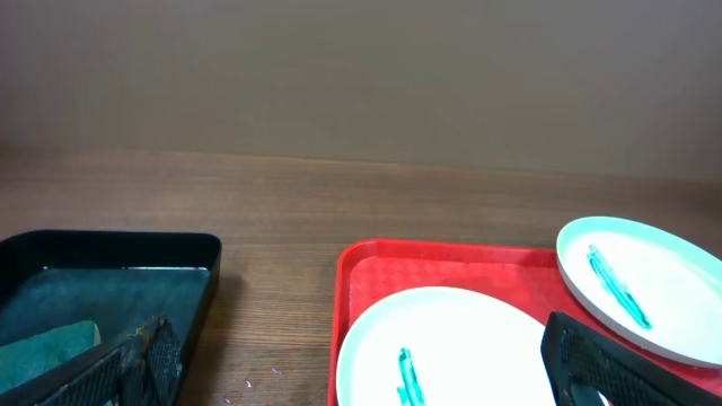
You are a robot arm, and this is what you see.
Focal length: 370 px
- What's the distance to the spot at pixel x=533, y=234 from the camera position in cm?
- ~47.0 cm.
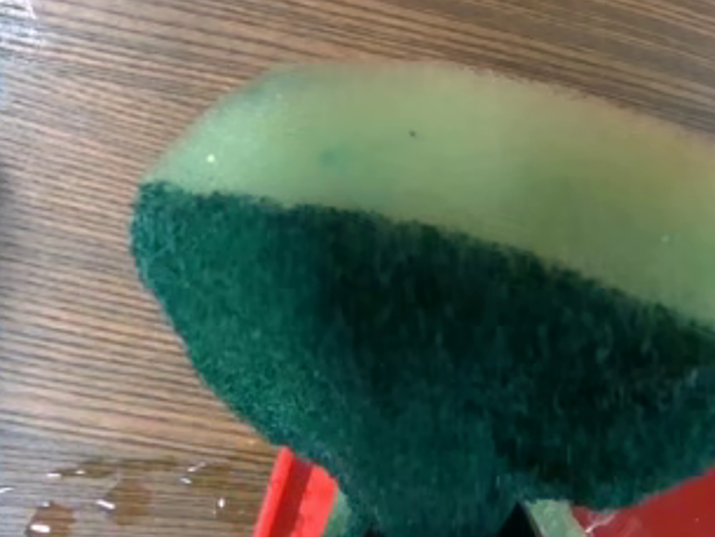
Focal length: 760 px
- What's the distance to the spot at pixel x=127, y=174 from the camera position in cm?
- ~21.1 cm.
